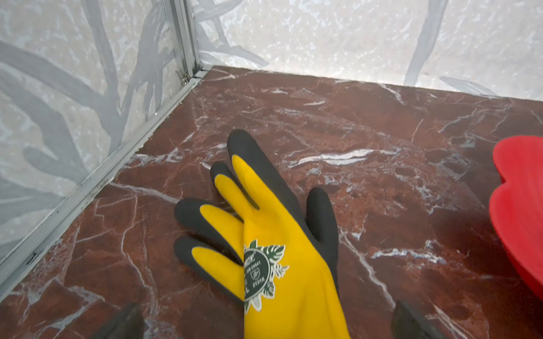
Give the depth of the yellow-and-black glove at pixel (282,259) relative to the camera.
A) 5.8 in
B) 22.5 in
C) 11.4 in

A) 5.8 in

Give the depth of pixel (161,321) relative to the camera.
A) 1.7 in
B) 0.9 in
C) 3.3 in
D) 6.4 in

D) 6.4 in

Give the depth of pixel (206,101) relative to the camera.
A) 53.3 in
B) 14.1 in
C) 27.5 in
D) 7.3 in

B) 14.1 in

Give the depth of pixel (508,8) relative to the camera.
A) 28.0 in
B) 13.7 in
C) 3.3 in
D) 6.7 in

B) 13.7 in

